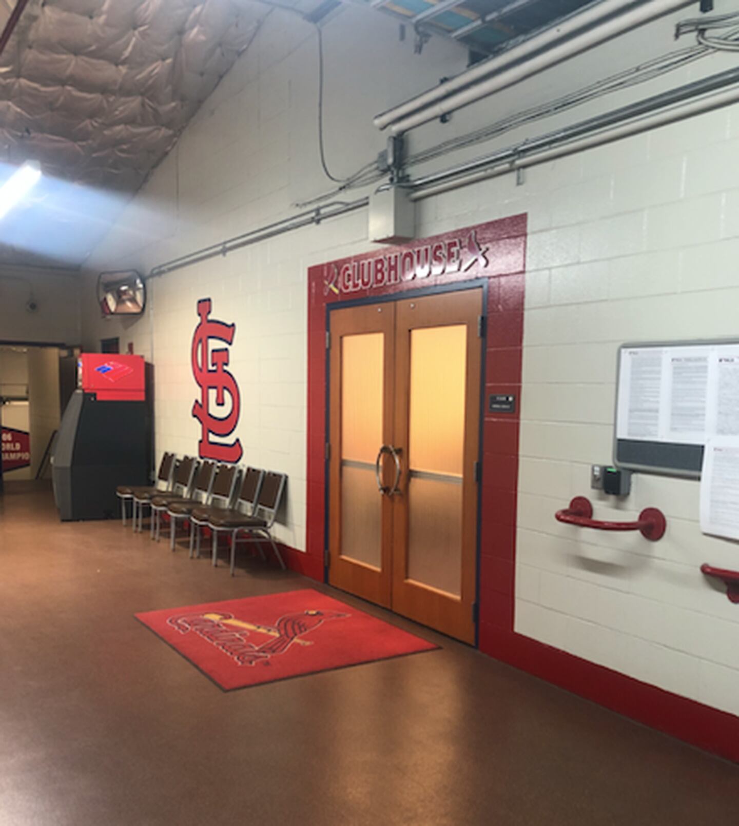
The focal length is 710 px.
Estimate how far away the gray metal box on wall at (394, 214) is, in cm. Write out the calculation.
Endpoints: (393, 185), (393, 243)
Physical span ~ 36.0 cm
Apparent span = 243 - 185 = 58 px
Depth = focal length * physical span / apparent span = 710 * 36.0 / 58 = 440.7 cm
